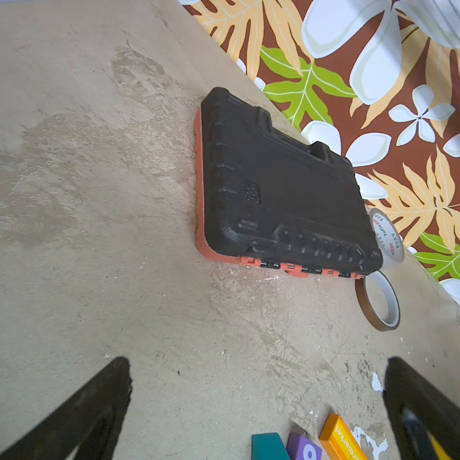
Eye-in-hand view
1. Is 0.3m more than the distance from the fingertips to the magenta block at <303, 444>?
Yes
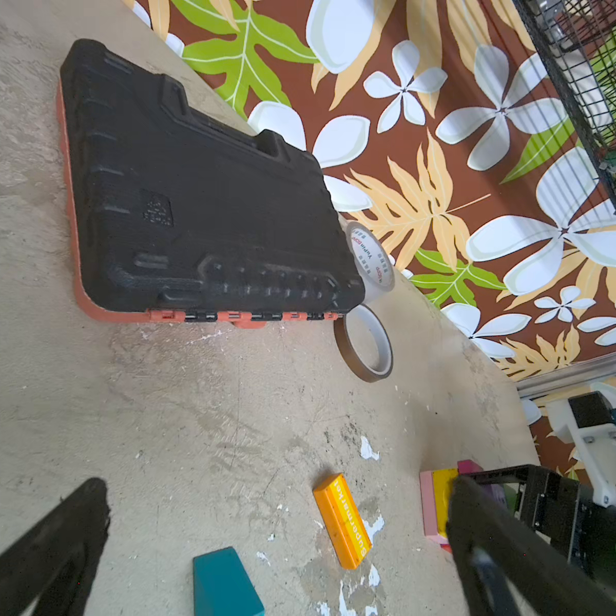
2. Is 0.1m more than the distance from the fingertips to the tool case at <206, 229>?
No
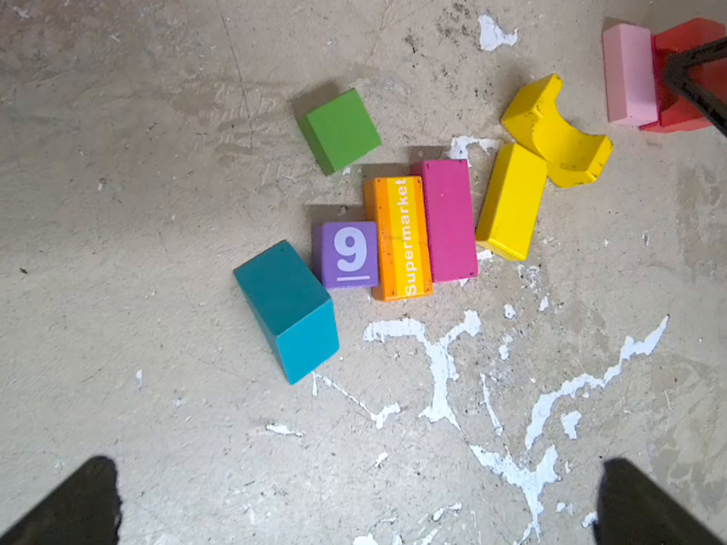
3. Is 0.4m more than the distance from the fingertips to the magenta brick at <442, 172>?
Yes
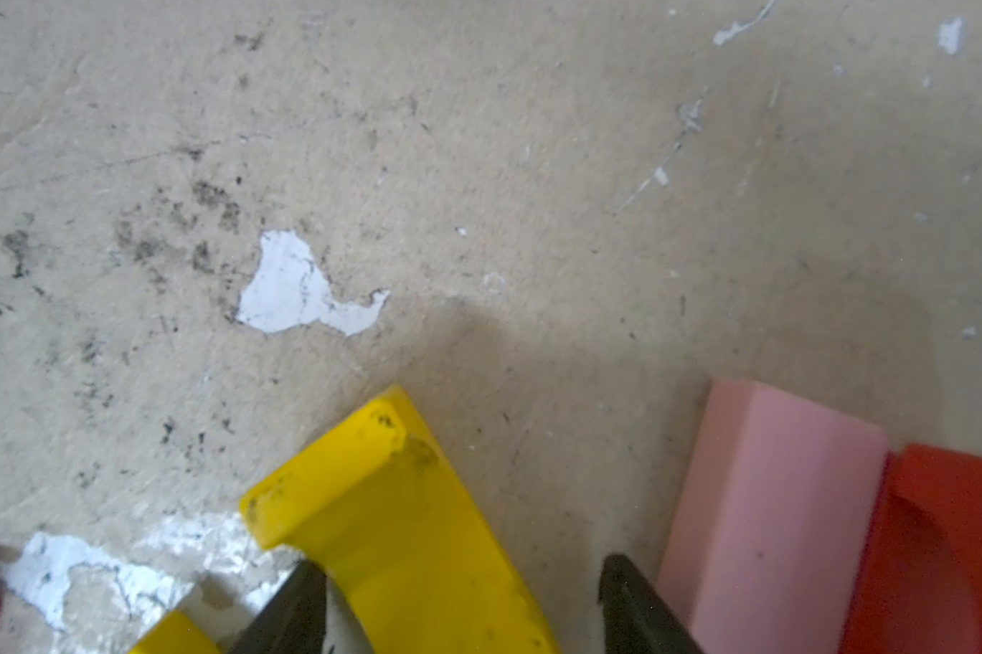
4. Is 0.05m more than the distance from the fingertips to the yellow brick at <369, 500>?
Yes
